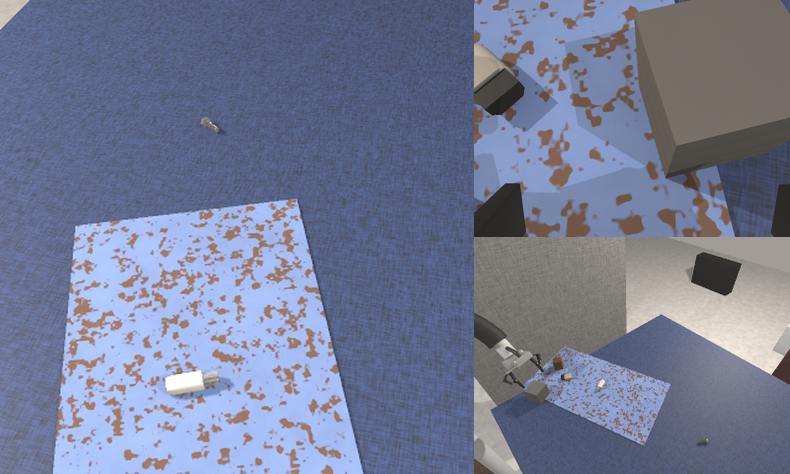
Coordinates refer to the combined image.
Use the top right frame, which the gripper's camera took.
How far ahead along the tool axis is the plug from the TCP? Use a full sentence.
The remaining forward travel before the fingers are even with the plug is 63 mm.
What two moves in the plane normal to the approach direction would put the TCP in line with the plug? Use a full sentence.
For a straight-on approach to the plug, shift the end effector 82 mm to the left and 35 mm up.
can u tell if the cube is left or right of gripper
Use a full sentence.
To reach the cube, the hand has to go right.
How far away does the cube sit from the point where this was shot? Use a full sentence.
Looking through the camera, the cube is about 88 mm away.
